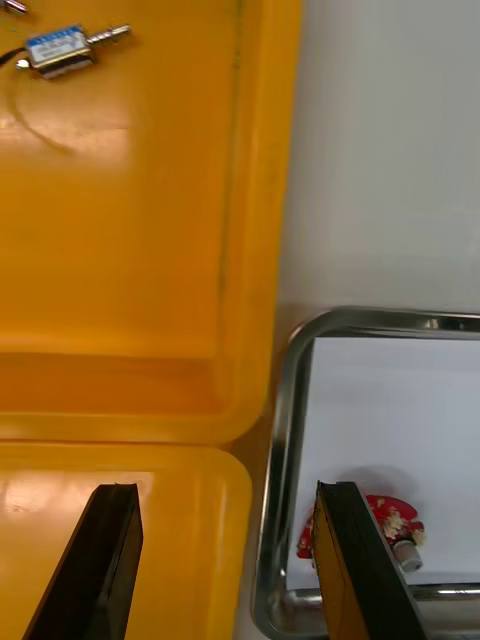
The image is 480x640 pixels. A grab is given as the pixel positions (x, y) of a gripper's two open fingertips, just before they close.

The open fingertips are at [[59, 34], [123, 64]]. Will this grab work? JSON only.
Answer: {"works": false, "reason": "finger_hits_object"}

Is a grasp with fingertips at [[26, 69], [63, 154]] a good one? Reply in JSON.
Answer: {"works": false, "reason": "finger_hits_object"}

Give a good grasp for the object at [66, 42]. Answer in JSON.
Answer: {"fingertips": [[71, 12], [98, 88]]}

